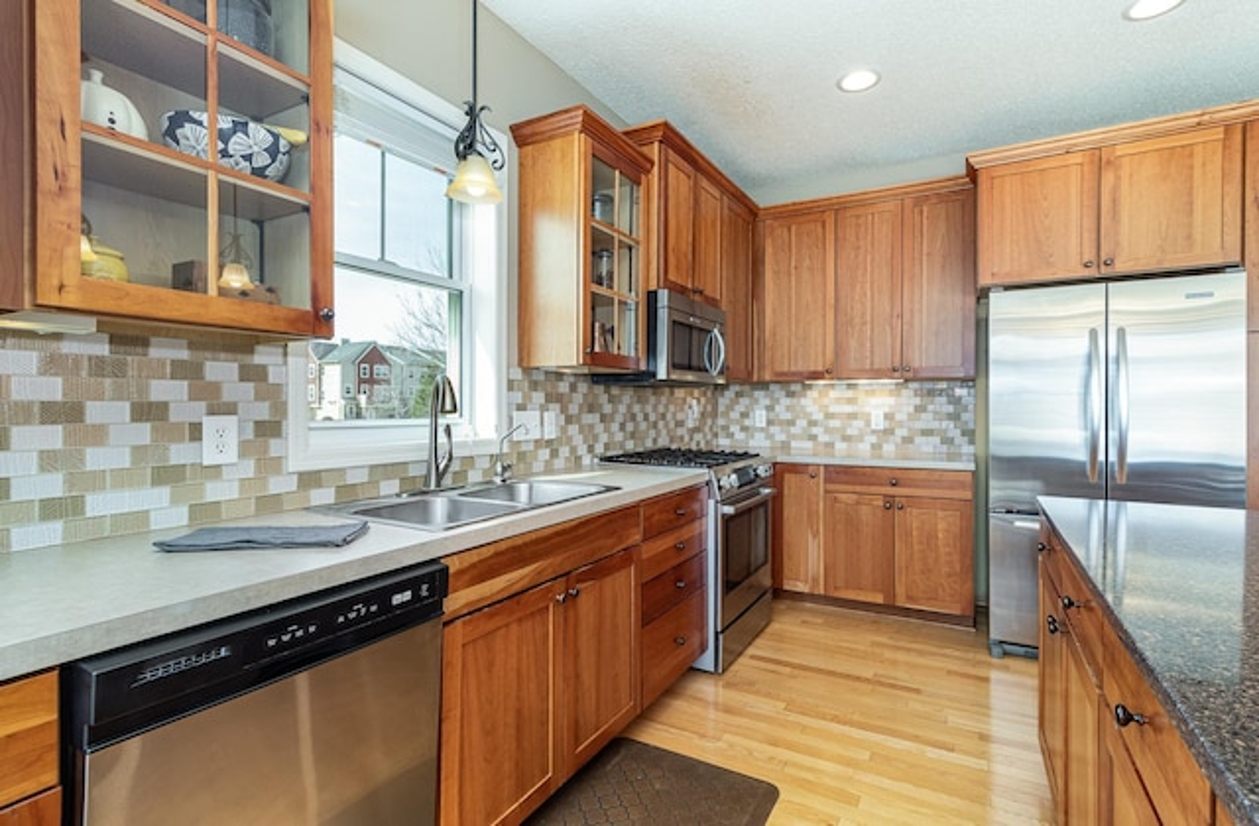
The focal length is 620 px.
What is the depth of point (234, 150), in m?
1.332
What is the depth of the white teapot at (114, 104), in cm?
113.9
